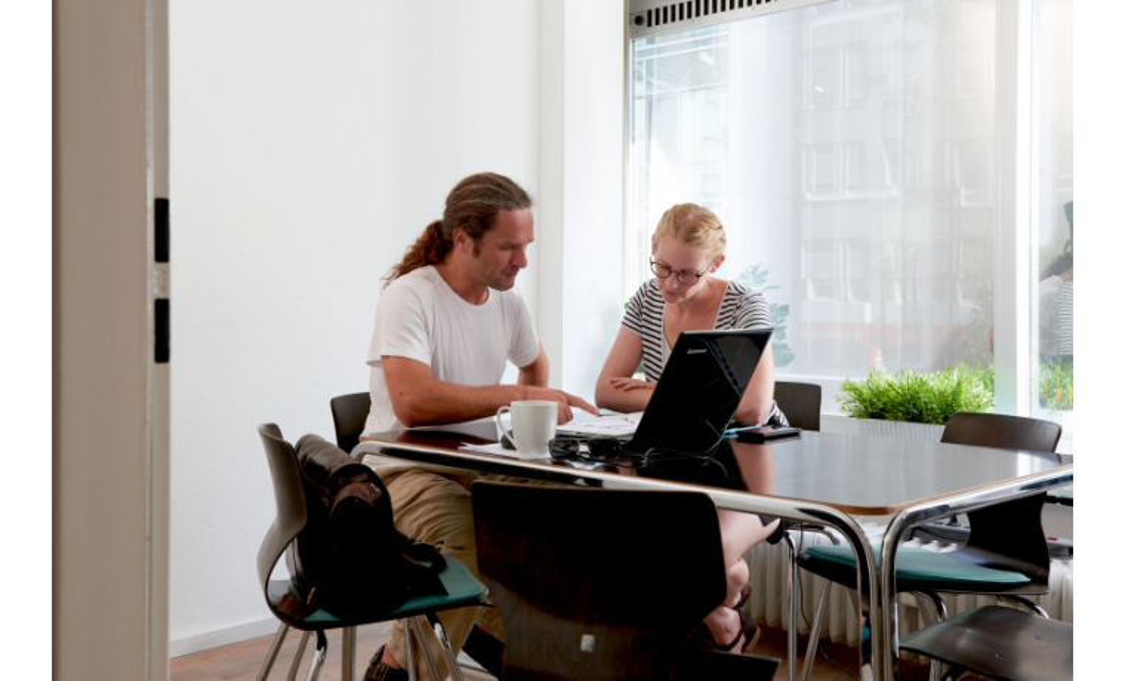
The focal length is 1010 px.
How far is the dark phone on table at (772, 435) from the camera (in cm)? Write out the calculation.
Endpoints: (735, 439), (801, 429)
Actual span ~ 15.3 cm
Apparent span = sqrt((801 - 735)**2 + (439 - 429)**2) = 67 px
Depth = focal length * actual span / apparent span = 1010 * 15.3 / 67 = 230.6 cm
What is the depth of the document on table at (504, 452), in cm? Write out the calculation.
Endpoints: (463, 445), (551, 457)
Actual span ~ 17.8 cm
Apparent span = sqrt((551 - 463)**2 + (457 - 445)**2) = 89 px
Depth = focal length * actual span / apparent span = 1010 * 17.8 / 89 = 202.0 cm
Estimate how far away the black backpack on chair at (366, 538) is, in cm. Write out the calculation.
Endpoints: (335, 445), (336, 616)
Actual span ~ 31.1 cm
Apparent span = sqrt((336 - 335)**2 + (616 - 445)**2) = 171 px
Depth = focal length * actual span / apparent span = 1010 * 31.1 / 171 = 183.7 cm
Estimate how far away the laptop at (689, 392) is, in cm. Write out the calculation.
Endpoints: (623, 449), (771, 328)
Actual span ~ 37.5 cm
Apparent span = sqrt((771 - 623)**2 + (449 - 328)**2) = 191 px
Depth = focal length * actual span / apparent span = 1010 * 37.5 / 191 = 198.3 cm
